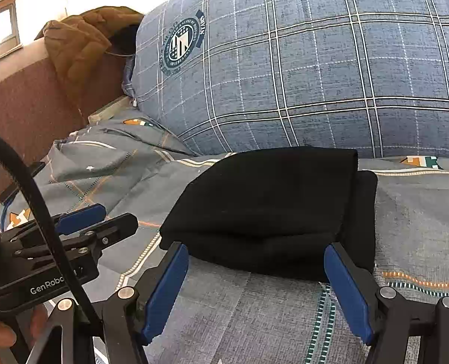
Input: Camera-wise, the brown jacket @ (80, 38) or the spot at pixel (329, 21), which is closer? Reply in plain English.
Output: Should be the spot at pixel (329, 21).
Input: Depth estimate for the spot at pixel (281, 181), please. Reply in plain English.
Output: Close to 229 millimetres.
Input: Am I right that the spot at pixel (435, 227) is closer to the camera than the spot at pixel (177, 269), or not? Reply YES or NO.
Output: NO
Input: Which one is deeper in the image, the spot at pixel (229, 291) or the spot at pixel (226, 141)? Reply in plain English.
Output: My answer is the spot at pixel (226, 141).
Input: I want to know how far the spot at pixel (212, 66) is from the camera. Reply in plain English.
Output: About 458 millimetres from the camera.
